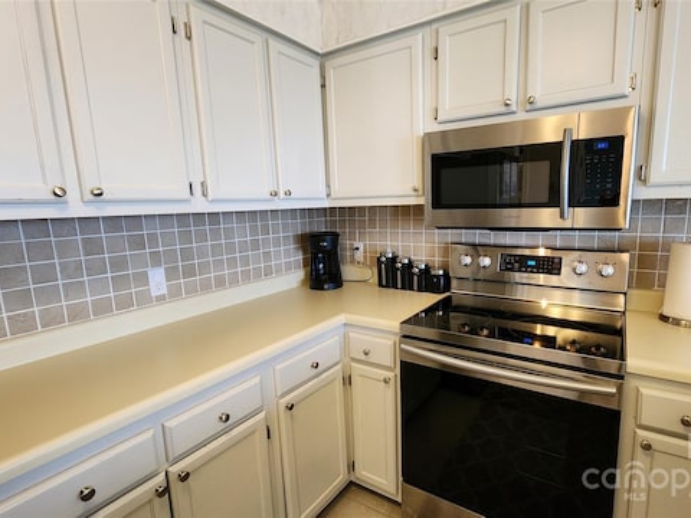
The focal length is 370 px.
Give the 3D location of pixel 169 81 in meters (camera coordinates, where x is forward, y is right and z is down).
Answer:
(1.30, -0.58, -0.60)

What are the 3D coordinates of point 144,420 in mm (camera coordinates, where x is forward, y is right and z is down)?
(1009, -514, 421)

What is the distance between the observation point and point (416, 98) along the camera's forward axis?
1.62m

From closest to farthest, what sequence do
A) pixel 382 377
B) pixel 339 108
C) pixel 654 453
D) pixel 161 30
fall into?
1. pixel 654 453
2. pixel 161 30
3. pixel 382 377
4. pixel 339 108

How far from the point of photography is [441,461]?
1443 millimetres

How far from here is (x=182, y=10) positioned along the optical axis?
51.9 inches

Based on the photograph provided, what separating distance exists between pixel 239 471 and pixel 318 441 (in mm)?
384

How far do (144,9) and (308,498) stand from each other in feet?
6.08

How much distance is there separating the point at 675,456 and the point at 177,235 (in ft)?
6.35

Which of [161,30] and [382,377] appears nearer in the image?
[161,30]

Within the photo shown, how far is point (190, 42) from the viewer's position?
135 cm

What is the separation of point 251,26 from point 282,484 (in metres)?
1.80

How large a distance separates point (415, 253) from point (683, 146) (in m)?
1.23

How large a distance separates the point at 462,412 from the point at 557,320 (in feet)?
1.81

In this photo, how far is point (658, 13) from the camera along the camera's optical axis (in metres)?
1.11

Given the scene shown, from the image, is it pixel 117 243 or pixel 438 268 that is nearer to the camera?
pixel 117 243

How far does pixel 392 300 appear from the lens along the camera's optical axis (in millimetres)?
1824

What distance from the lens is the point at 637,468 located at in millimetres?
1080

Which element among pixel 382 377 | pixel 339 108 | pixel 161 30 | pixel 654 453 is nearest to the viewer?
pixel 654 453

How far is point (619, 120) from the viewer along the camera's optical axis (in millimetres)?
1160

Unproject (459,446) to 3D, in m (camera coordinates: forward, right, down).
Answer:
(1.38, 0.44, 0.72)

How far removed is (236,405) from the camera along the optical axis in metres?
1.22

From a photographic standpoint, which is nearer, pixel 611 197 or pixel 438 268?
pixel 611 197
